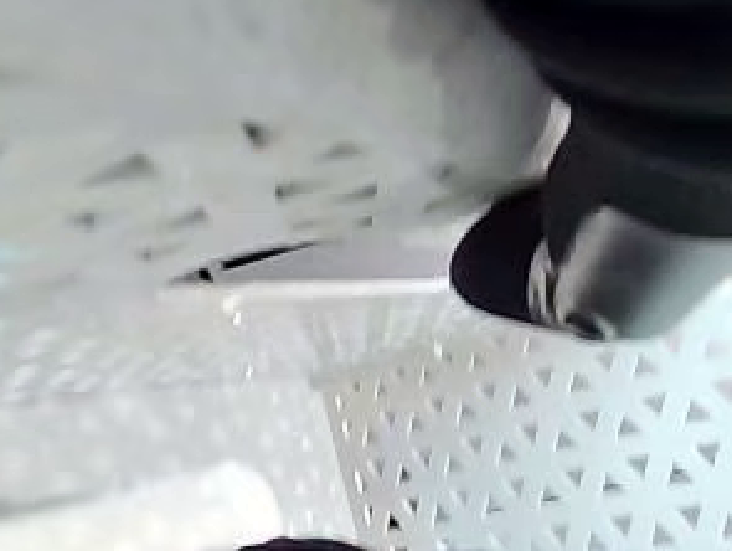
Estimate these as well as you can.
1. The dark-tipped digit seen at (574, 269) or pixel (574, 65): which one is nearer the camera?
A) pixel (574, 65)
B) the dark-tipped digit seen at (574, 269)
A
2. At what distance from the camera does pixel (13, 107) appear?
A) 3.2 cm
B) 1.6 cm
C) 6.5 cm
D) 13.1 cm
C
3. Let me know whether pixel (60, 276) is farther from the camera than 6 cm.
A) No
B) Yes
B
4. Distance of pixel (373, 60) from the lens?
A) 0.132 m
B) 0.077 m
B
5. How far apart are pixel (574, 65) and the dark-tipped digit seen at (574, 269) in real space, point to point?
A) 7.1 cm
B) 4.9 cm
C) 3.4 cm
C
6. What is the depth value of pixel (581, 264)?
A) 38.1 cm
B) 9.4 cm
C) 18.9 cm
B
